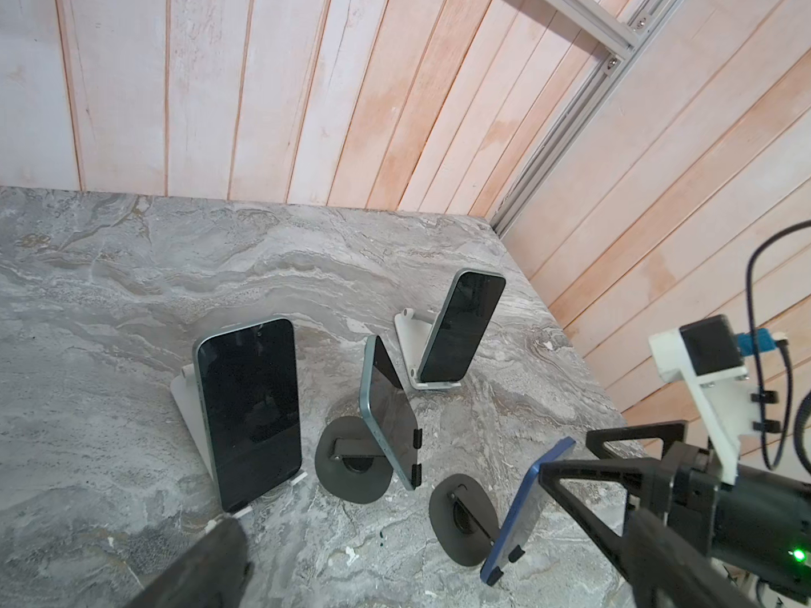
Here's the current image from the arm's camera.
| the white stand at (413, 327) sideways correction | 2.5 cm left. |
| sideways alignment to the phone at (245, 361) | 13.5 cm left. |
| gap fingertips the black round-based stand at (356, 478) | 31.7 cm. |
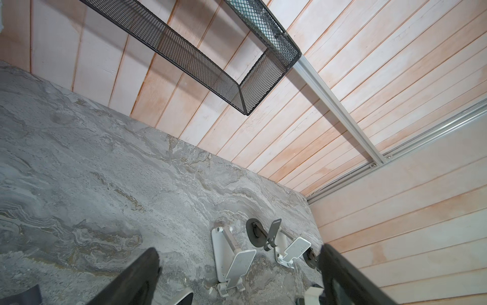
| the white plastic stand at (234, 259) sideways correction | 0.6 cm left. |
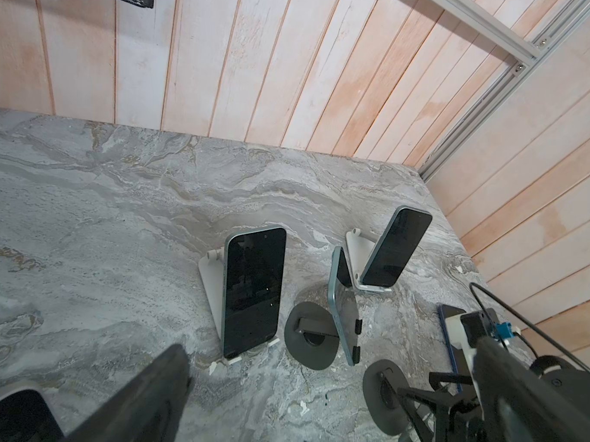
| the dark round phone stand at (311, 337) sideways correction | 2.4 cm left. |
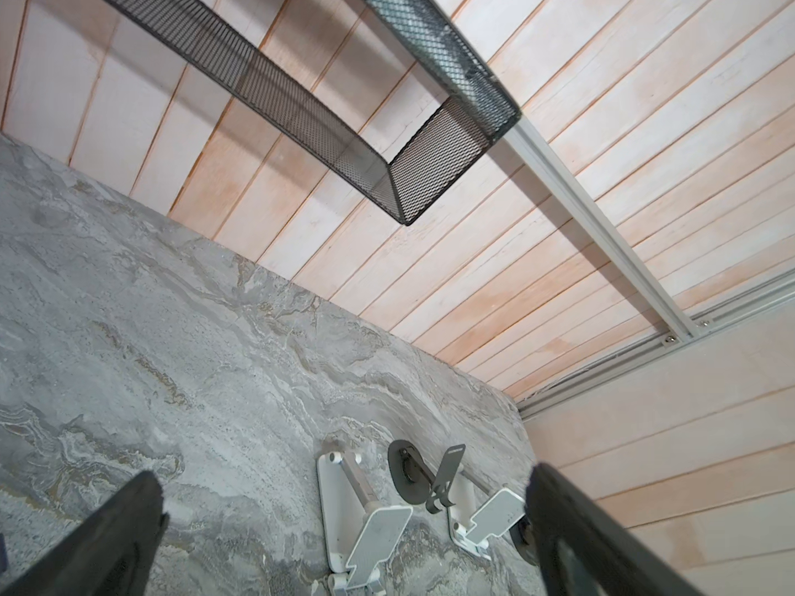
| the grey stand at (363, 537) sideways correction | 2.2 cm right. |
